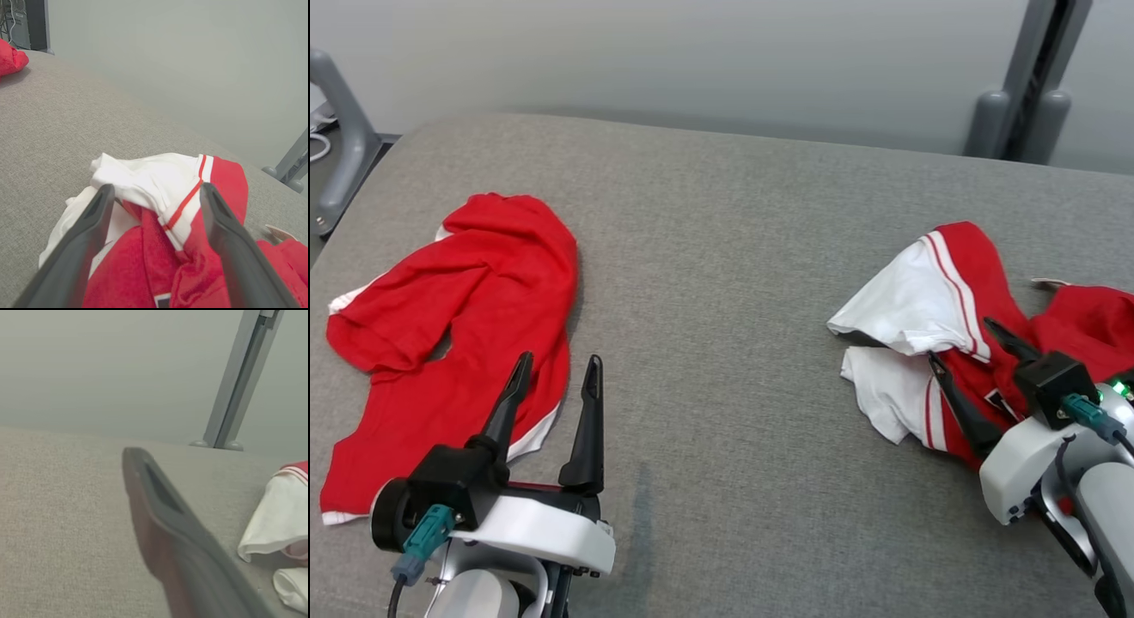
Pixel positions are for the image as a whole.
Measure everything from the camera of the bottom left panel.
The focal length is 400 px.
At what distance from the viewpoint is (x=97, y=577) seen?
0.266 m

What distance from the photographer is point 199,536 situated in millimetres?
81

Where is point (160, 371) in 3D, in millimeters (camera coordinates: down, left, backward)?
(-164, -10, -729)

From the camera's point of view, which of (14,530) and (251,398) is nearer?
(14,530)

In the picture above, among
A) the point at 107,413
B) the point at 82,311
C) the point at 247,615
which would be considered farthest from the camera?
the point at 107,413

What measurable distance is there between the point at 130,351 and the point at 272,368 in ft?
0.873

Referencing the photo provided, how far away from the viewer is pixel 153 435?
31.16 inches

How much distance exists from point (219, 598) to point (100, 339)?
652 mm

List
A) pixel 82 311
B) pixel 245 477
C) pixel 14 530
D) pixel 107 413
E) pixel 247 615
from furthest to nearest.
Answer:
pixel 107 413 → pixel 82 311 → pixel 245 477 → pixel 14 530 → pixel 247 615

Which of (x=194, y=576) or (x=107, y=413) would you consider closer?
(x=194, y=576)

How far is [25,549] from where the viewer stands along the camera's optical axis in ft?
0.885

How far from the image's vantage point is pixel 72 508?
0.322 m

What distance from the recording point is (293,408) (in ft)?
2.751

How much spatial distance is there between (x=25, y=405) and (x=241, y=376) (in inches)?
15.82

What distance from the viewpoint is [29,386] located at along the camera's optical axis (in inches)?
26.81

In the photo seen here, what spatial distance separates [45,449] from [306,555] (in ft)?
0.813

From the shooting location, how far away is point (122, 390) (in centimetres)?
73.0

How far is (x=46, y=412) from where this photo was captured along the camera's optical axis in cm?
71.6

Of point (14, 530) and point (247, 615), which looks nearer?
point (247, 615)

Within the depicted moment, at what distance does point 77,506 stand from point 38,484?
0.143 ft

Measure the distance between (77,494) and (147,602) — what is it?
0.115m

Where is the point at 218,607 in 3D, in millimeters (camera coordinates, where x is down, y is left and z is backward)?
(22, -10, -69)

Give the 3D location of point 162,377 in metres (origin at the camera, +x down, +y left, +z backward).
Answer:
(-0.157, -0.014, -0.735)
